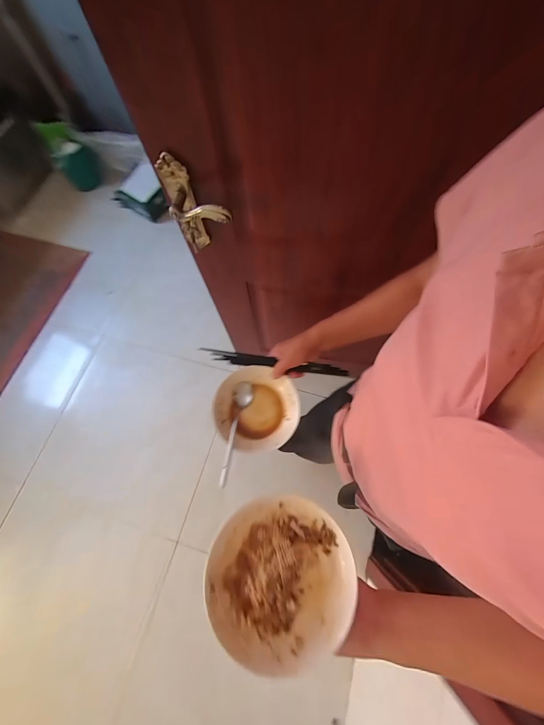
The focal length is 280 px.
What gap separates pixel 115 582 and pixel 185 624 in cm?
39.4

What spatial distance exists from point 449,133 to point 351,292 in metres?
0.41

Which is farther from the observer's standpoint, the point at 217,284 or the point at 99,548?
the point at 99,548

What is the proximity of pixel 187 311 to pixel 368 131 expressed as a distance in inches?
59.28

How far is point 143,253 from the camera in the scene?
180.7cm

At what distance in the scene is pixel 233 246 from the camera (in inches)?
25.65

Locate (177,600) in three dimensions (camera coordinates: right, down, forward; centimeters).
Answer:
(-45.4, 114.5, 135.3)

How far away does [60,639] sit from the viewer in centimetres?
121.7

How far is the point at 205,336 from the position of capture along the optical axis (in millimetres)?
1746

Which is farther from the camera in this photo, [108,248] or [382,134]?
[108,248]

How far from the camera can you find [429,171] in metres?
0.48

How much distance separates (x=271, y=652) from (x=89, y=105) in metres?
2.83

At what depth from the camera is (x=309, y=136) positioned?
34.9cm

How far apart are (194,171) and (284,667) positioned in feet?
2.45

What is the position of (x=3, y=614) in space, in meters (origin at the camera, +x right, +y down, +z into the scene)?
(-1.180, 1.109, 1.239)

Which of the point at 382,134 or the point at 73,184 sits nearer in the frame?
the point at 382,134

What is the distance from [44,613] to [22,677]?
19.3 cm

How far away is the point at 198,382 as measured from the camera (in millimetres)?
1613

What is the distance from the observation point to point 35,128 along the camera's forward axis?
1700 mm

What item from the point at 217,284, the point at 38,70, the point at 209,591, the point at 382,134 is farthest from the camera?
the point at 38,70

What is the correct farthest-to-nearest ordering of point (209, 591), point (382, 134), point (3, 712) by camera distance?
point (3, 712) > point (382, 134) > point (209, 591)

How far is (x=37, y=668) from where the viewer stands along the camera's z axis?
115.2cm

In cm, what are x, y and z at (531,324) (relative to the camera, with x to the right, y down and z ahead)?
(14.3, -2.1, 15.6)
